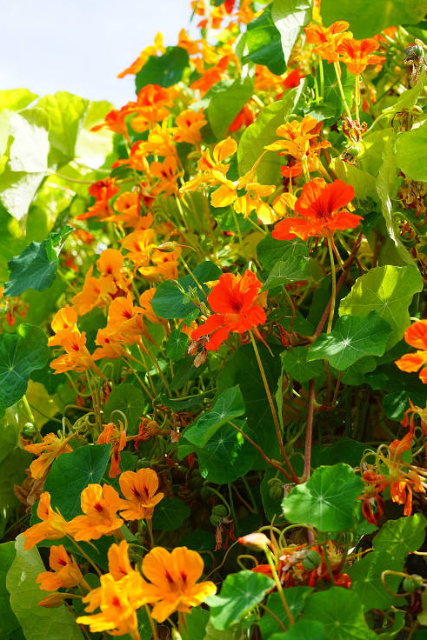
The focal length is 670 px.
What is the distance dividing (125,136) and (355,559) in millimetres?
1100

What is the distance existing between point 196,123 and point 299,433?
0.68 meters

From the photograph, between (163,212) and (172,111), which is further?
(172,111)

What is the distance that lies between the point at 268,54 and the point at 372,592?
957 millimetres

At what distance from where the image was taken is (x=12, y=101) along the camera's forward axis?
2129mm

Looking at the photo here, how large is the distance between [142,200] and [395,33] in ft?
2.05

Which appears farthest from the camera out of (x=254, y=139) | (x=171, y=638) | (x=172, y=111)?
(x=172, y=111)

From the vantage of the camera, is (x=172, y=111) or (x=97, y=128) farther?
(x=172, y=111)

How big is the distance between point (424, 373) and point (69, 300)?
1.10 metres

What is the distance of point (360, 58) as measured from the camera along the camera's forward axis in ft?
3.17

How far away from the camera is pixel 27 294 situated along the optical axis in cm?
161

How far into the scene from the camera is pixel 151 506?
78 centimetres

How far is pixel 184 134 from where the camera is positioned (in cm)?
130

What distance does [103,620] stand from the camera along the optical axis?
592mm

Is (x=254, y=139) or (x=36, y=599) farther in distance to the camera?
(x=254, y=139)

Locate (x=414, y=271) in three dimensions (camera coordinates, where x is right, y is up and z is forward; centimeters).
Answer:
(25, 6, 83)

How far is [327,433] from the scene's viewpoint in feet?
3.21

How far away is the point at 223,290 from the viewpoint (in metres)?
0.76

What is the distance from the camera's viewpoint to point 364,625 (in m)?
0.57

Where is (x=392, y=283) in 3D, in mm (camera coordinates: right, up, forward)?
(227, 46, 843)

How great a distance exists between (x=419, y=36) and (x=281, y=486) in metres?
1.06

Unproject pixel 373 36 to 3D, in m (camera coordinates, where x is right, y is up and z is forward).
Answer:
(0.30, 0.53, 1.26)

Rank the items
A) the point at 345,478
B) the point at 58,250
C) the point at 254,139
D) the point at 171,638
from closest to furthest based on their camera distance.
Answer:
the point at 345,478 < the point at 171,638 < the point at 254,139 < the point at 58,250
